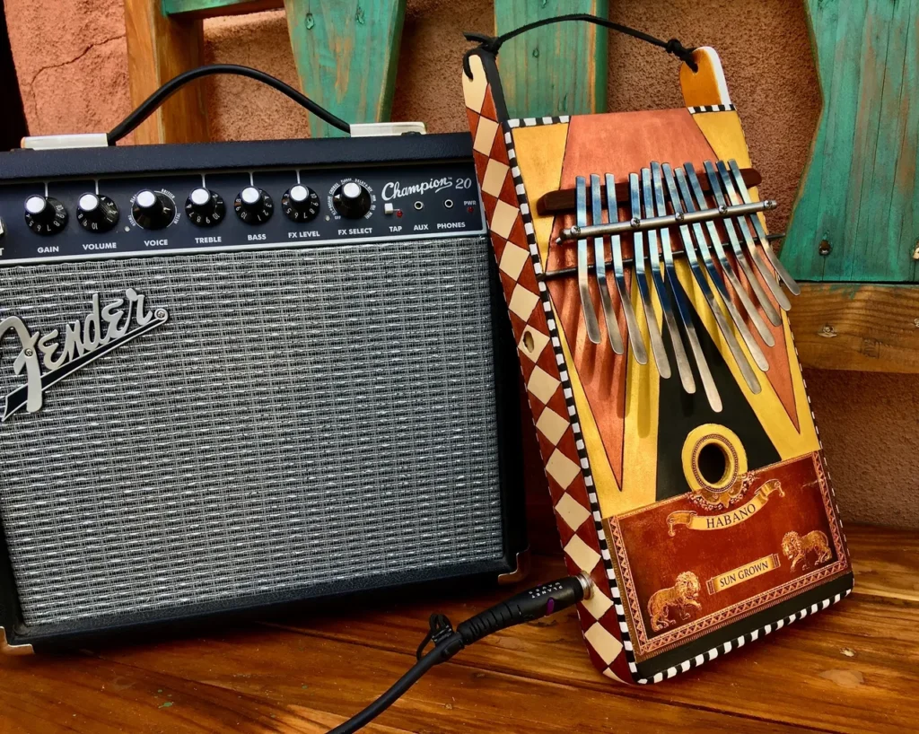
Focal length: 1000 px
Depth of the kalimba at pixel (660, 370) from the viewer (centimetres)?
Estimated at 59.4 cm.
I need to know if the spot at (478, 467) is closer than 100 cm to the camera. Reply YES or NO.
YES
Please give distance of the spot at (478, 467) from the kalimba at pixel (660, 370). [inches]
Close to 5.9 in.
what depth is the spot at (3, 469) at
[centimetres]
It's roughly 61.8 cm from the lens.
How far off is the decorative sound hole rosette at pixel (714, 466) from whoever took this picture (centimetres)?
That's 63.8 cm.
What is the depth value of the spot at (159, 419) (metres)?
Approximately 0.627 m.
